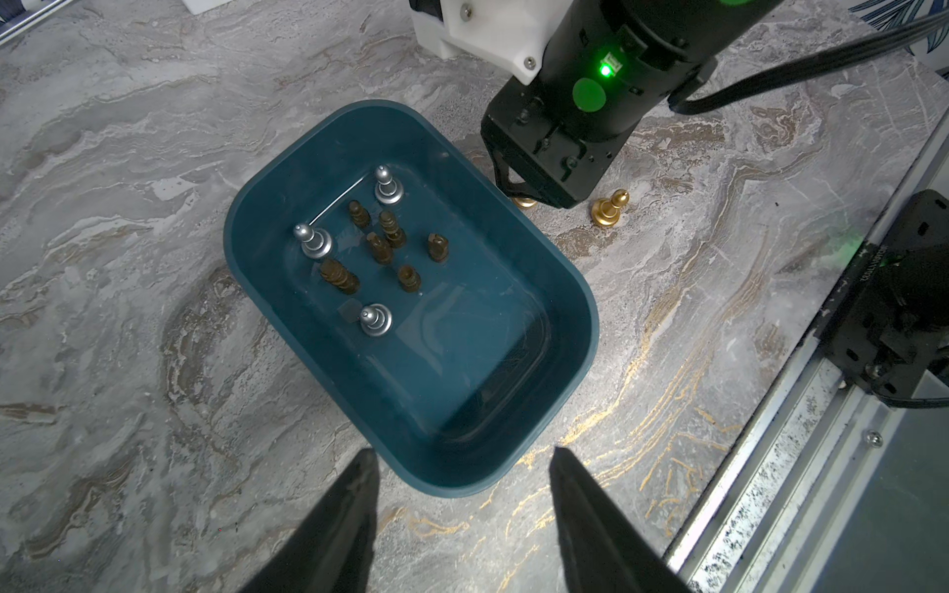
Q1. Please say distance from gripper finger tip until the dark teal storage box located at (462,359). I need it in inches. Round it. Just the number.
A1. 7

